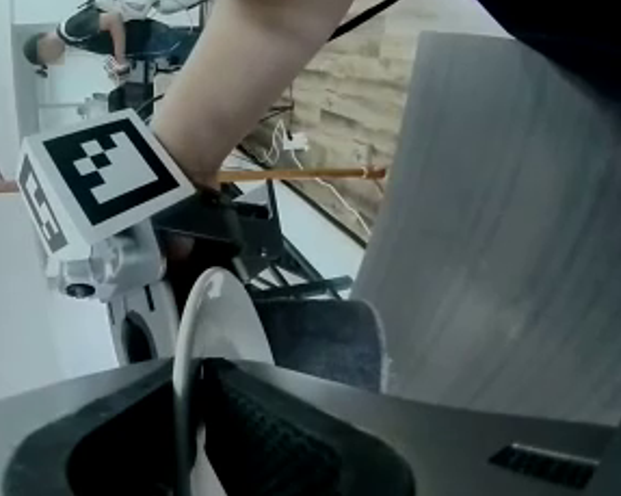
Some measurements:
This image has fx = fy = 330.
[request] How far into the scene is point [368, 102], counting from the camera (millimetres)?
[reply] Estimated at 1526 mm.
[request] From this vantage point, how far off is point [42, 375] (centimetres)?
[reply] About 389.2 cm from the camera.
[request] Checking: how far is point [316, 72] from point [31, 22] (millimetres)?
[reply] About 3042 mm.
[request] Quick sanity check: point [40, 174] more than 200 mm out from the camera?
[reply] No.
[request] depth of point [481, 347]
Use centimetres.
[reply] 38.8 cm, roughly.
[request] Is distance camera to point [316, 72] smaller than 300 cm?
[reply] Yes.
